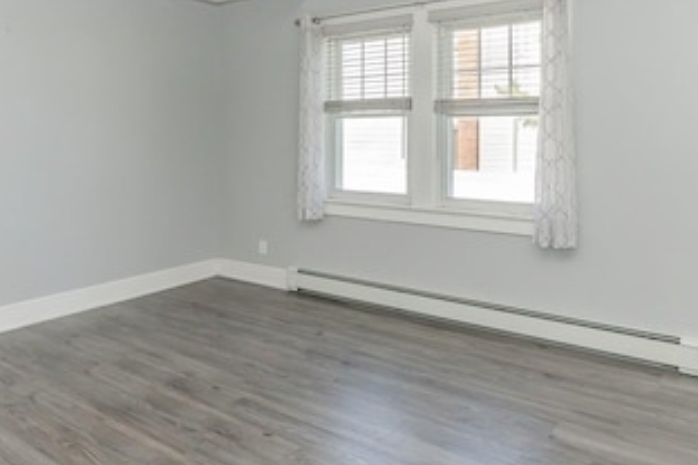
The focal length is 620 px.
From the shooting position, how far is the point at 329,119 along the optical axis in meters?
5.06

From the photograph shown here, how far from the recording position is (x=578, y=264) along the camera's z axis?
407cm

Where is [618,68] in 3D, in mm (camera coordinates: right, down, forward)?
(1589, -1002, 3776)

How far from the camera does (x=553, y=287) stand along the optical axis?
417 cm

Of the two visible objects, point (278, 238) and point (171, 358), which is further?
point (278, 238)

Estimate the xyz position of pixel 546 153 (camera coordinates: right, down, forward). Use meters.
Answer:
(1.20, -0.52, 3.95)

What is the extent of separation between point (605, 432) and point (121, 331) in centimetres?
287

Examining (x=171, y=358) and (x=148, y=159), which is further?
(x=148, y=159)

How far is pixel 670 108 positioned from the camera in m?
3.66

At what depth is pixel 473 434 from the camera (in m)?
3.02

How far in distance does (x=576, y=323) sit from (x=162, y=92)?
11.6 feet

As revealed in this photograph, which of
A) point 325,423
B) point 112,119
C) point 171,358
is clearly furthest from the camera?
point 112,119

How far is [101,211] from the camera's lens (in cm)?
465

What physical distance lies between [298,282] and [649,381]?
8.29ft

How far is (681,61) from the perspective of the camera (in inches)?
142

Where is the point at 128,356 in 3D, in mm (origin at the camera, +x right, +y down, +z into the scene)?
(-1337, 729, 3735)

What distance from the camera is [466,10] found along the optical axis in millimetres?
4185

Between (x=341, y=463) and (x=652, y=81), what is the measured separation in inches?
107

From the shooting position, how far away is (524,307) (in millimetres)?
4295

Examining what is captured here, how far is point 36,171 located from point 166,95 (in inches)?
52.0

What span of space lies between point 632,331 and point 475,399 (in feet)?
3.78

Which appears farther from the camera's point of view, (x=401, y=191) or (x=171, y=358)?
(x=401, y=191)

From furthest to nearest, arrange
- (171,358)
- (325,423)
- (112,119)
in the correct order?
(112,119), (171,358), (325,423)
